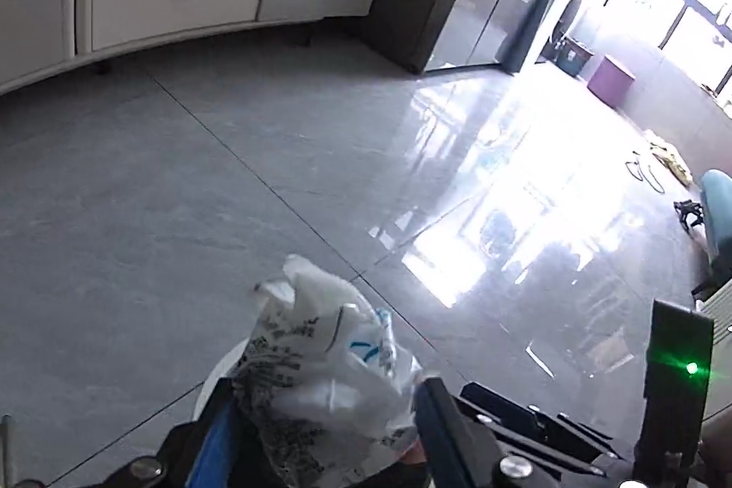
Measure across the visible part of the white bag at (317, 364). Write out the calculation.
Physical size: about 6.7 cm
Endpoints: (271, 281), (377, 472)
Size in the image = sqrt((377 - 271)^2 + (472 - 281)^2) = 218 px
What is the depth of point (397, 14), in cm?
146.0
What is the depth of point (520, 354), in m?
0.87
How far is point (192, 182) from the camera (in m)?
0.89
